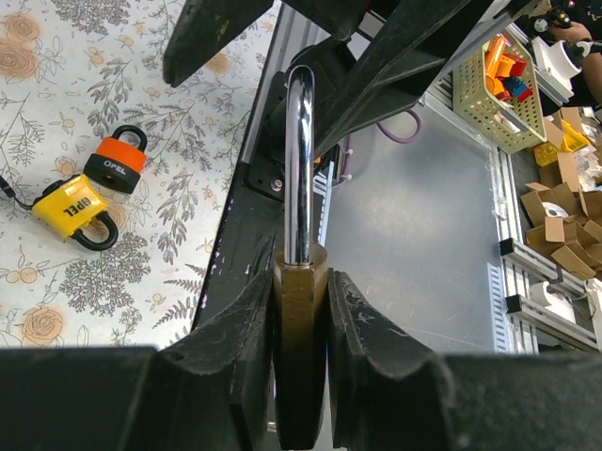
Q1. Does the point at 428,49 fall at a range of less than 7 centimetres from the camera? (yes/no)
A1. no

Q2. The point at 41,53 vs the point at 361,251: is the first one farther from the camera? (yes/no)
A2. no

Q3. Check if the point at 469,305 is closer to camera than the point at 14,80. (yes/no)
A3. no

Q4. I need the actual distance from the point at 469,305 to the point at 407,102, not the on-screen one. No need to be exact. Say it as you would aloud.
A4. fifty-two centimetres

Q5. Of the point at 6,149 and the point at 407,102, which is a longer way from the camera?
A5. the point at 6,149

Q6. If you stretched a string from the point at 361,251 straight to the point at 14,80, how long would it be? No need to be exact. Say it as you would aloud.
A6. forty-two centimetres

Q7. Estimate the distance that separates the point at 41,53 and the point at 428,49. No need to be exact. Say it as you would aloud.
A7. forty centimetres

